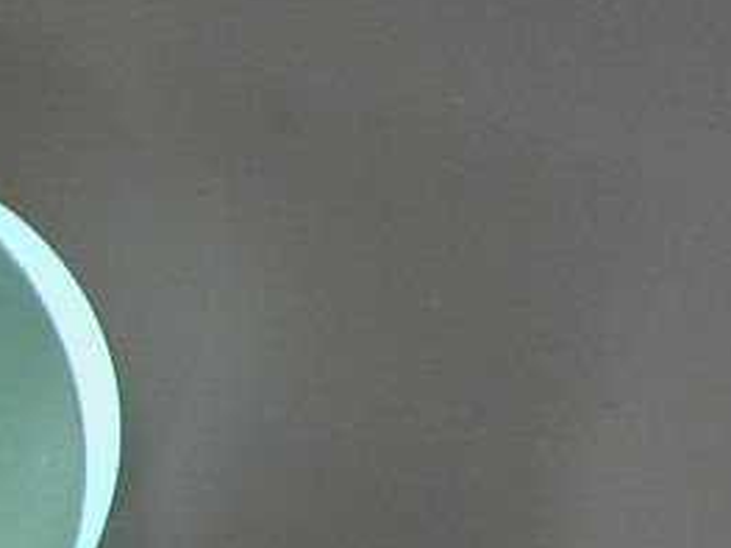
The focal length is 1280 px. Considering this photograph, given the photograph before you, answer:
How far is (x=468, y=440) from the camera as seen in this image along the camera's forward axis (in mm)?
316

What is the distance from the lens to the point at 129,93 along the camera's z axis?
1.076ft

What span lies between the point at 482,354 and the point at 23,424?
0.375ft

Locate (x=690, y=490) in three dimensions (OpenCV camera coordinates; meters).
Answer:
(0.078, 0.052, 0.304)

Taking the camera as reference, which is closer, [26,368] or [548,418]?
[548,418]

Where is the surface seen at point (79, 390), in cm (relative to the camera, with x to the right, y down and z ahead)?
(-6.0, 2.5, 28.5)

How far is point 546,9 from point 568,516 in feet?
0.402

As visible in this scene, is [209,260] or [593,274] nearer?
[593,274]

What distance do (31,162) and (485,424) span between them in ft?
0.428

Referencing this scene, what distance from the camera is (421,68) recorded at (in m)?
0.310

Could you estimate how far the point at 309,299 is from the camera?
32.2 cm

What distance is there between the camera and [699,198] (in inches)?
11.67

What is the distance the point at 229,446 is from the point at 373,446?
0.121ft

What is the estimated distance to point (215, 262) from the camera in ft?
1.073

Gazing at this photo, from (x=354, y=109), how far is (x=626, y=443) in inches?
4.11

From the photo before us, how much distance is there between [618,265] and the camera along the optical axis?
303 mm

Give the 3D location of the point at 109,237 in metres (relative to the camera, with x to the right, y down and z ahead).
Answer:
(-0.063, -0.009, 0.333)

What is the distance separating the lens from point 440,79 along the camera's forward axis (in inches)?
12.15

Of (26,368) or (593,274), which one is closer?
(593,274)

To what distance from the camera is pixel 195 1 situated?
1.054 ft

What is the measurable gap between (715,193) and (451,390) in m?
0.080
